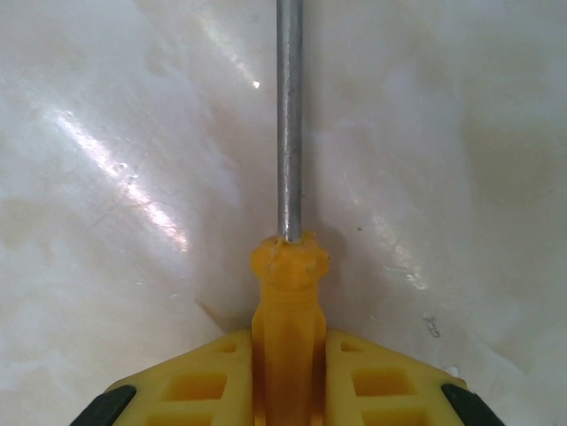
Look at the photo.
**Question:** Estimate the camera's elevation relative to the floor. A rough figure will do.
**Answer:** It's 3 inches up.

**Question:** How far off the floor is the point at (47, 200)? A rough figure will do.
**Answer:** Its height is 0 inches.

